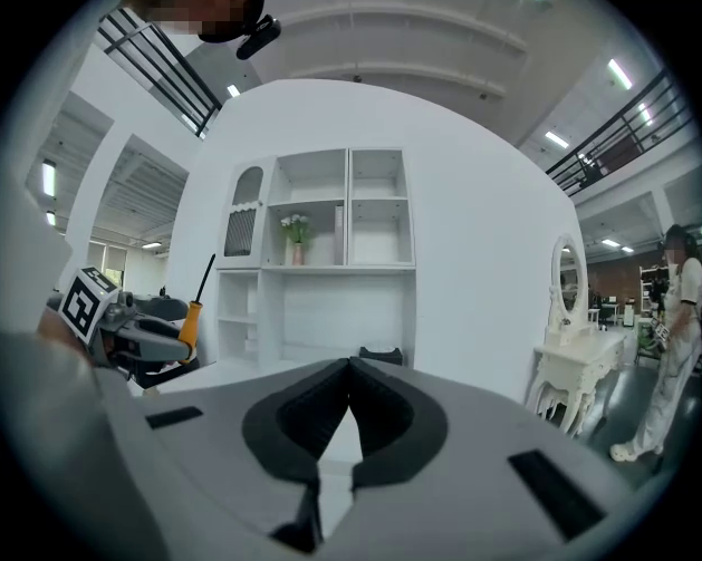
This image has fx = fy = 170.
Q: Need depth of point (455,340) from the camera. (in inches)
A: 32.6 inches
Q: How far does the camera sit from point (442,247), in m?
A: 0.863 meters
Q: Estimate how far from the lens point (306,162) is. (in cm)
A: 81.5 centimeters
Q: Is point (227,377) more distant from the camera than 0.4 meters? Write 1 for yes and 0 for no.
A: 1
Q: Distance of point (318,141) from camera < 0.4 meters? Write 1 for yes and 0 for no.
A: 0
